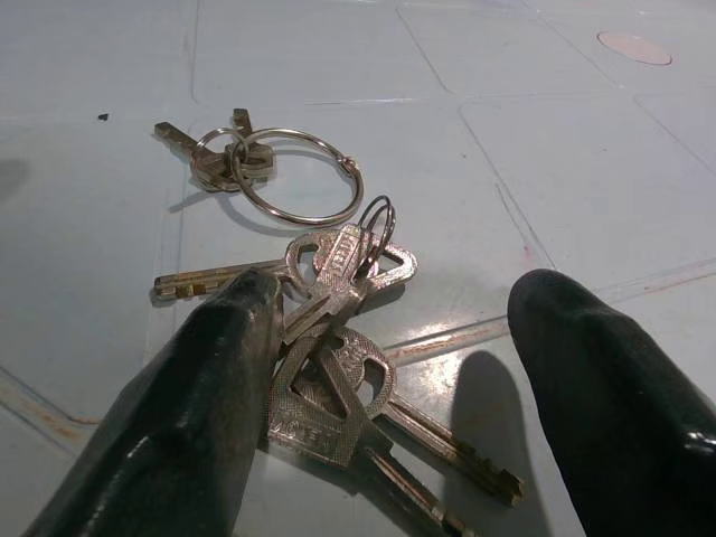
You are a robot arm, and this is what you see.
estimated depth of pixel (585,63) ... 0.251 m
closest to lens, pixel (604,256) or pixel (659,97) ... Pixel (604,256)
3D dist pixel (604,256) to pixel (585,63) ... 0.158 m
